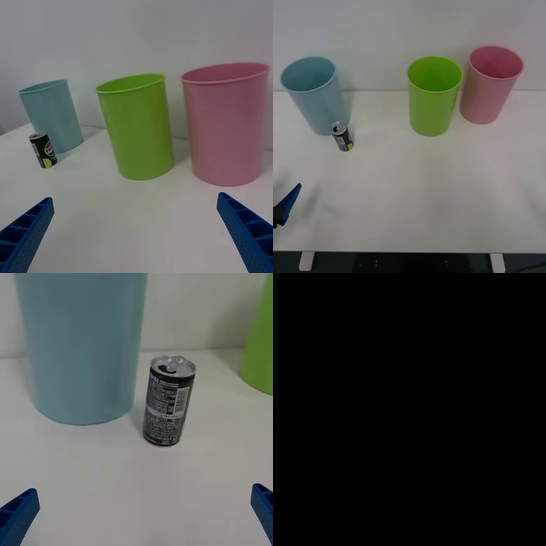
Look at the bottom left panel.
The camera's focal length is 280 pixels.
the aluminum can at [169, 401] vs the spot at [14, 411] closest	The aluminum can at [169, 401].
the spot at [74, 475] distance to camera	30.7cm.
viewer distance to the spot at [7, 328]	51.0cm.
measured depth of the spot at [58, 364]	33.5cm.
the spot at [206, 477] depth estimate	31.5cm.
